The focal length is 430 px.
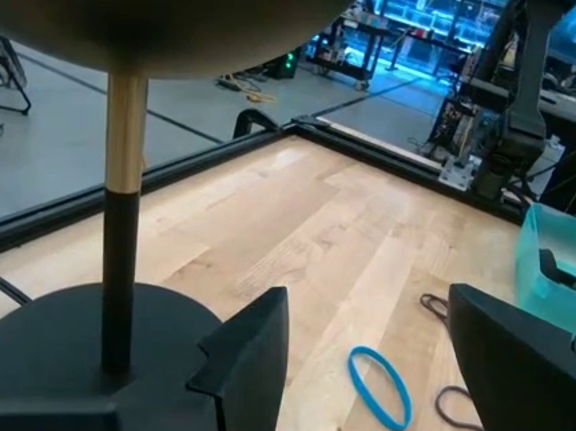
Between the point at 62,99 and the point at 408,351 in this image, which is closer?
the point at 408,351

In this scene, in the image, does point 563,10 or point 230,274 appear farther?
point 563,10

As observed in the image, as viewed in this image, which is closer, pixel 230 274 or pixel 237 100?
pixel 230 274

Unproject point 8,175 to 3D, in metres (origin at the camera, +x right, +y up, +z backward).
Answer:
(-1.276, 0.183, -2.093)

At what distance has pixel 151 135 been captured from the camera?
2839 mm

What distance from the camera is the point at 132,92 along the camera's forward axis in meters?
0.18

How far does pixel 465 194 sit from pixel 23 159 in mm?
2231

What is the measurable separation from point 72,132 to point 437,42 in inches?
147.56

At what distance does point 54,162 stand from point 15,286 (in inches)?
87.00

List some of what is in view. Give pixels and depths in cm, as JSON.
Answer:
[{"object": "lamp", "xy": [110, 247], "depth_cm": 21.8}]

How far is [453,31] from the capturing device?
4.49 m

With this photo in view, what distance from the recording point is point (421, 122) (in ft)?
14.20

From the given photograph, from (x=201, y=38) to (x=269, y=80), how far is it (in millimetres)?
5122

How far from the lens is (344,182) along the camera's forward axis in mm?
666

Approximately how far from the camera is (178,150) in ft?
9.03

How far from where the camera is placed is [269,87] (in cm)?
472.0

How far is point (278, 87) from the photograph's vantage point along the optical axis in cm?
484.3

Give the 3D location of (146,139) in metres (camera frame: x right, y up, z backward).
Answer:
(-0.873, 0.472, -2.779)
